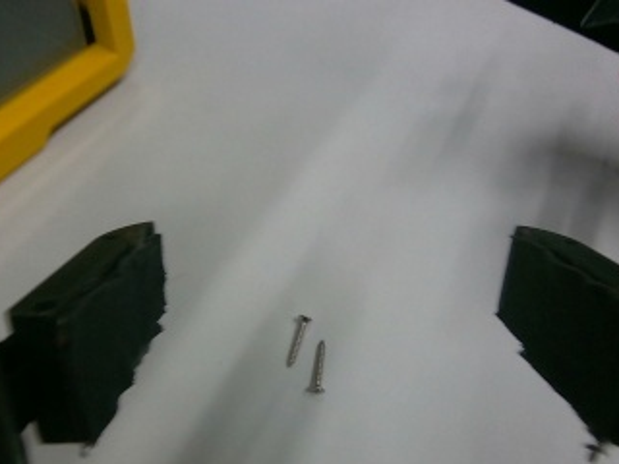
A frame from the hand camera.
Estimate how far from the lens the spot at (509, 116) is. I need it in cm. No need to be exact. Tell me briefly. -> The spot at (509, 116) is at a depth of 32cm.
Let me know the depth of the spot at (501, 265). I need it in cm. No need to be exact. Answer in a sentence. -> The z-distance from the camera to the spot at (501, 265) is 25cm.
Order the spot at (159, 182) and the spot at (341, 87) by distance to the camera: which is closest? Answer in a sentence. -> For the spot at (159, 182) versus the spot at (341, 87), closer to the camera is the spot at (159, 182).
